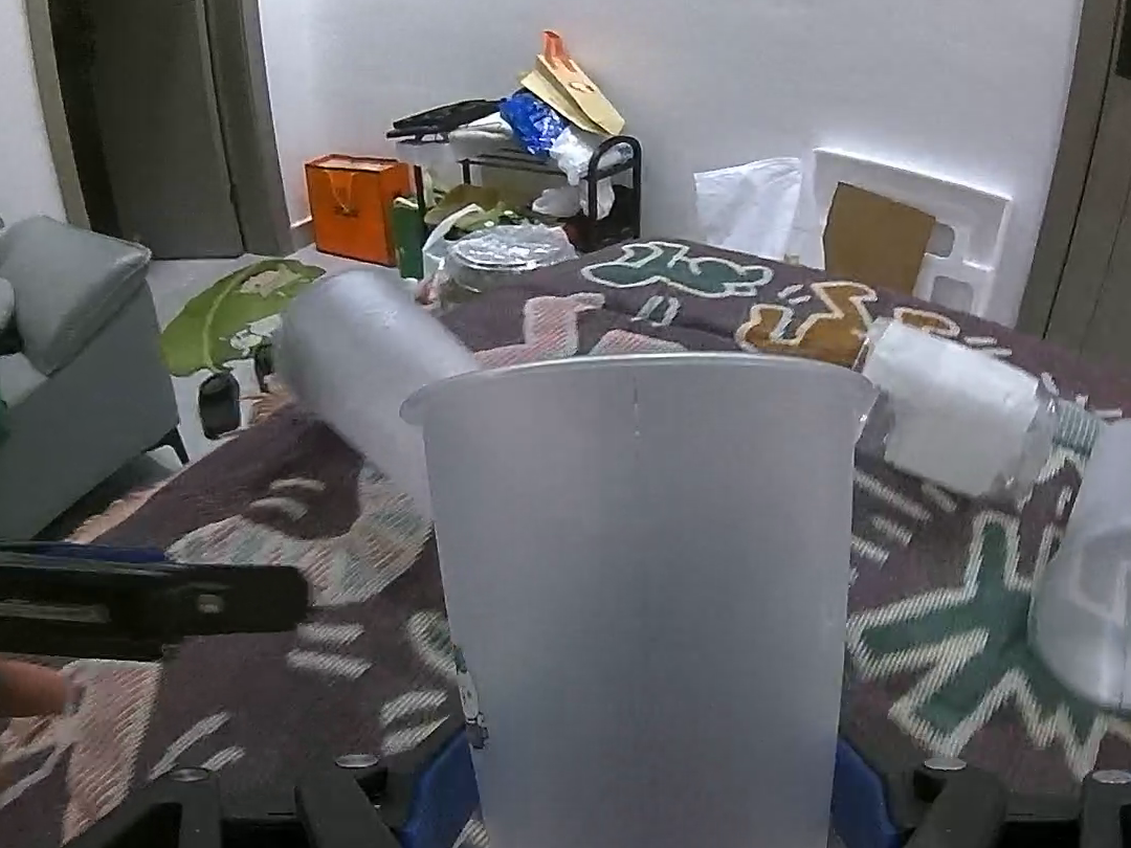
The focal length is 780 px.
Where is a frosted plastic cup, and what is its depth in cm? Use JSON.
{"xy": [641, 526], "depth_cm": 9.8}
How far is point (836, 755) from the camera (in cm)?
11.3
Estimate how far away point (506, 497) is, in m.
0.101
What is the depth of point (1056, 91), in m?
1.217
